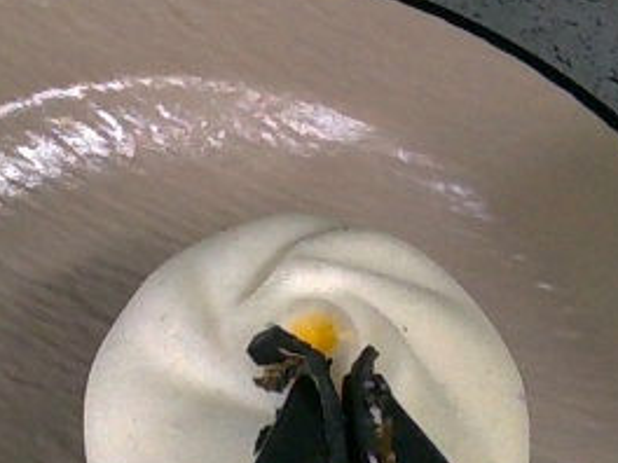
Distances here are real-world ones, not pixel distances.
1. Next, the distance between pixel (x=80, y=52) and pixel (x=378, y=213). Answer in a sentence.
Pixel (x=80, y=52) and pixel (x=378, y=213) sit about 0.072 m from each other.
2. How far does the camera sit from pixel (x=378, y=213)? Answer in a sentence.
The depth of pixel (x=378, y=213) is 0.199 m.
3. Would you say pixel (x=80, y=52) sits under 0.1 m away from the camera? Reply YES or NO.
NO
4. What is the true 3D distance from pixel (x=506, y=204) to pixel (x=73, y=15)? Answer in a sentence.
The segment joining pixel (x=506, y=204) and pixel (x=73, y=15) has a length of 0.099 m.
